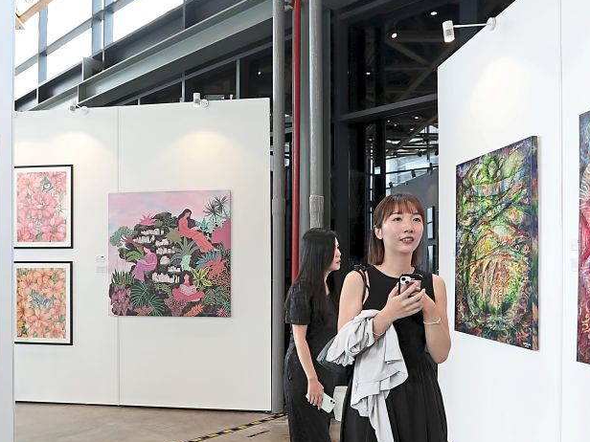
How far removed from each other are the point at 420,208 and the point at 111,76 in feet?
24.4

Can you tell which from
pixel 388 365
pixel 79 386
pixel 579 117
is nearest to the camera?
pixel 388 365

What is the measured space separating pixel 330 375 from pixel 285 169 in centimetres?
375

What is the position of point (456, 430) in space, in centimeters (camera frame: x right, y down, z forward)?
(128, 170, 485)

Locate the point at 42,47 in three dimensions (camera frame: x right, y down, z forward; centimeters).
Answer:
(-467, -320, 1059)

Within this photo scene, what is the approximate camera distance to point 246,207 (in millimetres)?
6237

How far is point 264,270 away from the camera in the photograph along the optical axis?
6183 millimetres

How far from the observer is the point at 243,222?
20.4 ft

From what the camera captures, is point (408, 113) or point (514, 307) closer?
point (514, 307)

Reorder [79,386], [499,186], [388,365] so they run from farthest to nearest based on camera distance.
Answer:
1. [79,386]
2. [499,186]
3. [388,365]

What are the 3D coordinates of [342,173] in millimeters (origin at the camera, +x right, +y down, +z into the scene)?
(483, -502, 6646)

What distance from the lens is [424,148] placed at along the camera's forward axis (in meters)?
6.03

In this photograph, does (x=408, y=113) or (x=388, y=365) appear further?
(x=408, y=113)

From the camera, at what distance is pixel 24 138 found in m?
6.45

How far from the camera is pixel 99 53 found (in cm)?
924

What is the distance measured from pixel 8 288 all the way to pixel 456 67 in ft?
12.5

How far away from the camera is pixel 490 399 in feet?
14.2

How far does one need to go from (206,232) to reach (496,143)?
3.00m

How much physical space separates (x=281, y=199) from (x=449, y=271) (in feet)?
6.59

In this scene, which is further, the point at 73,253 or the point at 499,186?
the point at 73,253

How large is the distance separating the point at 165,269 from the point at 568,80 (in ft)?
13.3

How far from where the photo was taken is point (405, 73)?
6.19 m

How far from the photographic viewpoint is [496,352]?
4.28 metres
